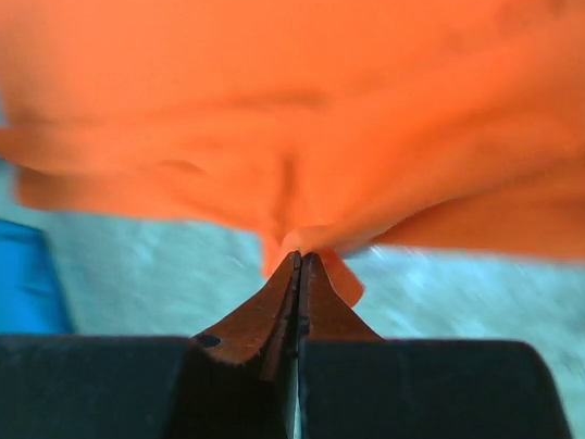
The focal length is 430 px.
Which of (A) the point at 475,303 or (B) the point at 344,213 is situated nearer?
(A) the point at 475,303

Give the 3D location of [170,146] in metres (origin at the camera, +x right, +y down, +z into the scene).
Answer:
(-0.090, -0.054, 0.319)

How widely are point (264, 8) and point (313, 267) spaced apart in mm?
178

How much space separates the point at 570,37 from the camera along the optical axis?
158 mm

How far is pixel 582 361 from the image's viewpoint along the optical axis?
0.638 feet

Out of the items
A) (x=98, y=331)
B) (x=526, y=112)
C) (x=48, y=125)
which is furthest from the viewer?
(x=98, y=331)

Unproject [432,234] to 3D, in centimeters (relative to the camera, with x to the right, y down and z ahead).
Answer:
(7.2, 0.8, 21.6)

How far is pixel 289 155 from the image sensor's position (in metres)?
0.26

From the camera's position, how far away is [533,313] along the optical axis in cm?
20.1

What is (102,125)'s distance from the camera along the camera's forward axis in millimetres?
370

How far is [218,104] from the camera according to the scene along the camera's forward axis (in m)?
0.28

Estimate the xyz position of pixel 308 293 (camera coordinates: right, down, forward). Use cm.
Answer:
(0.4, 1.8, 10.2)

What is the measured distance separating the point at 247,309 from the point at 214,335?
16 mm

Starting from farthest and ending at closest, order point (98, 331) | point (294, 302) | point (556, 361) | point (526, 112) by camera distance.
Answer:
point (98, 331) > point (556, 361) > point (526, 112) > point (294, 302)

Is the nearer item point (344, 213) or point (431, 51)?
point (431, 51)

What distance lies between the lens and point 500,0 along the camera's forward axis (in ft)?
0.55

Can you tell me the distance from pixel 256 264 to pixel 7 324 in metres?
0.46

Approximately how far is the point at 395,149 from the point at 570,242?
91 millimetres

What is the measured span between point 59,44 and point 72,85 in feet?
0.12

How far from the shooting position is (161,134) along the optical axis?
1.055ft

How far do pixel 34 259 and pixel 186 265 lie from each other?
0.27m

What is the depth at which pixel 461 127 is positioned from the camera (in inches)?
7.54

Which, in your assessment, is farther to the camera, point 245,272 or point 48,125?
point 48,125
